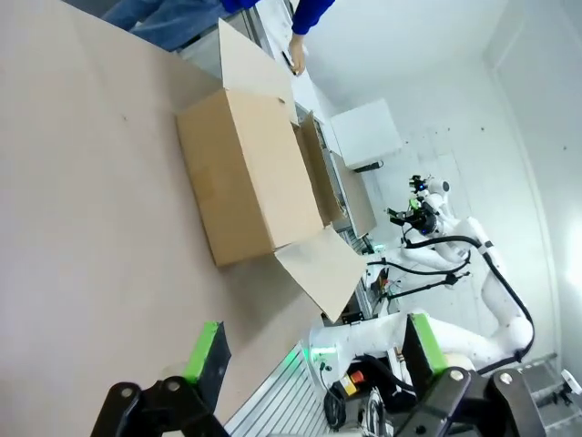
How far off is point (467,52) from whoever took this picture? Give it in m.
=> 2.922 m.
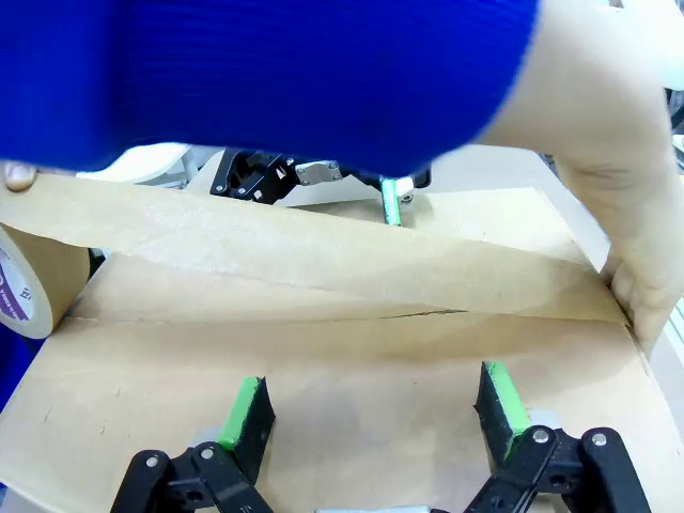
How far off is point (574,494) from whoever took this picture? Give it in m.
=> 0.088 m.
